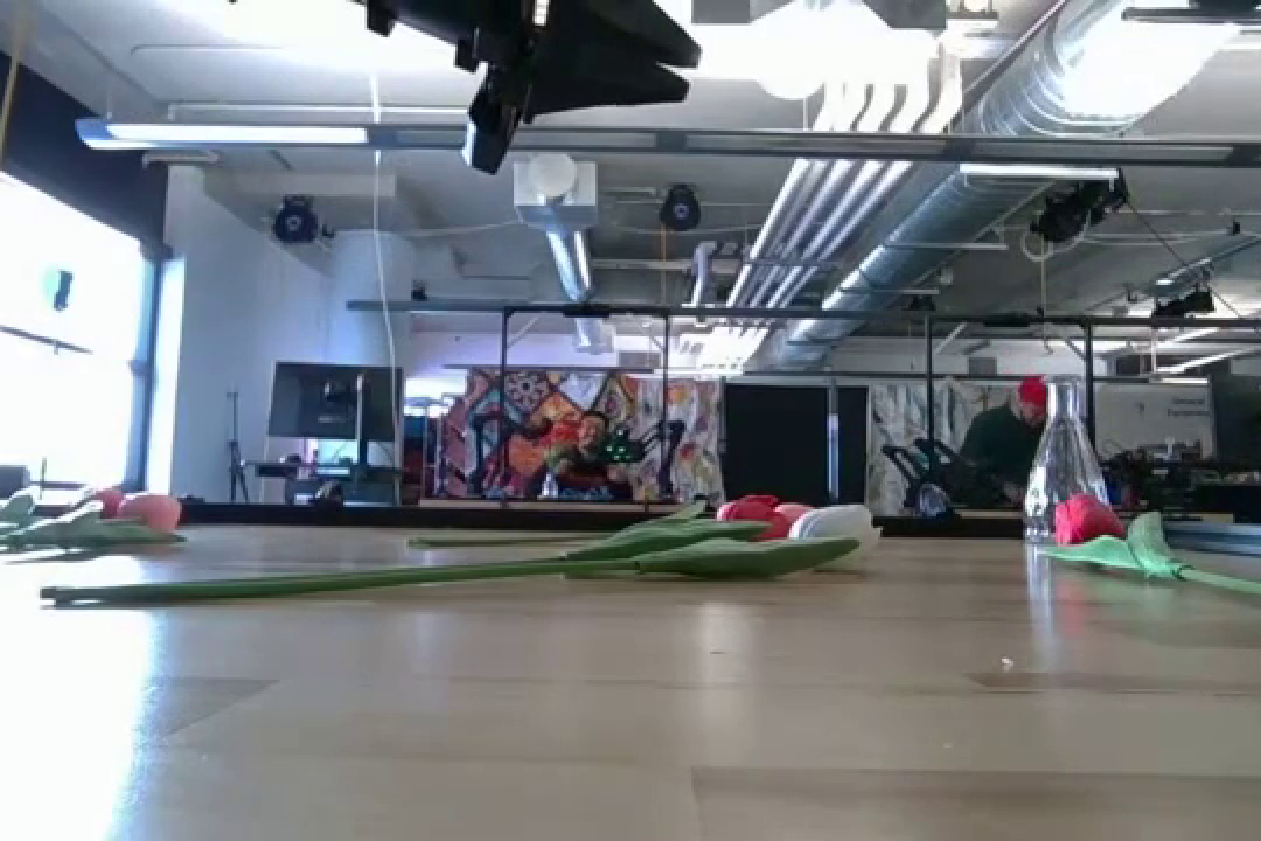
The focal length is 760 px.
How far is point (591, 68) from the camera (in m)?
0.360
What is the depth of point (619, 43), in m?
0.333
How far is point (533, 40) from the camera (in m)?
0.361
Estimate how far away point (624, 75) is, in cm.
36.2
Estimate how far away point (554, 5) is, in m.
0.312
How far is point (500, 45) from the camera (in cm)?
36.5
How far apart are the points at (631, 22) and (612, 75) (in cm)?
3.3
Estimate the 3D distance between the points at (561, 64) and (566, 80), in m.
0.010
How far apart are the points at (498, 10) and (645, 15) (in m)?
0.078
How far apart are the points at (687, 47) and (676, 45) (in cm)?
0.7
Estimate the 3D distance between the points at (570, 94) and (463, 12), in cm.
5.8
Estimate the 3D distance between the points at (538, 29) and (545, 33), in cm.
0.5
